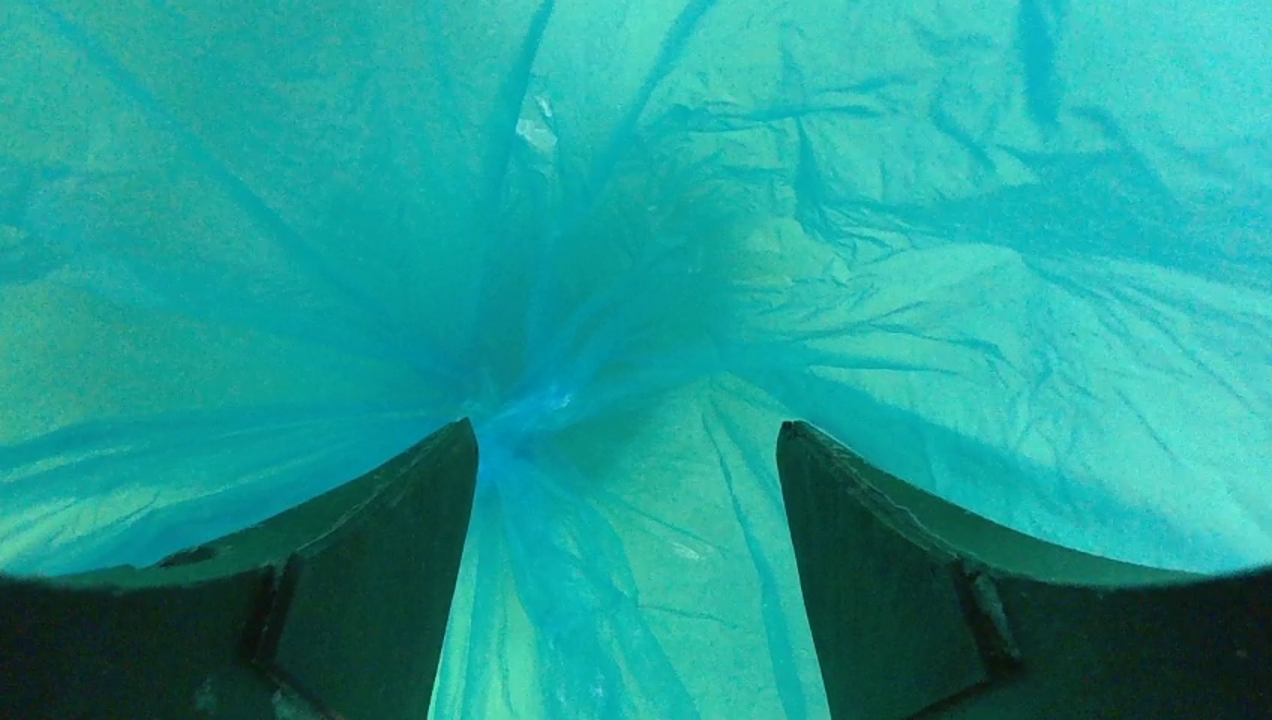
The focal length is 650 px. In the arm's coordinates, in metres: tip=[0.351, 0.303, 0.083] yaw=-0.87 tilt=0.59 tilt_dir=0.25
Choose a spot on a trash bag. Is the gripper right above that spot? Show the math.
Trash bag: pixel (284, 150)
Going straight down, the gripper lands at: (597, 389)
Gap right in the picture ≈ -0.072 m
Gap up in the picture ≈ 0.061 m
Picture right, in the arm's axes = (cos(yaw), sin(yaw)) = (cos(-0.87), sin(-0.87)) = (0.645, -0.764)
Picture up, in the arm's axes = (-sin(yaw), cos(yaw)) = (0.764, 0.645)
Move = gap right · picture right + gap up · picture up = -0.072 · (0.645, -0.764) + 0.061 · (0.764, 0.645) = (0.000, 0.094) m
New position = tip + move = (0.351, 0.303) + (0.000, 0.094) = (0.351, 0.397) m
Length of the move = √(0.000² + 0.094²) = 0.094 m
Lined up (within 0.02 m)? 0.094 ≥ 0.02, so no
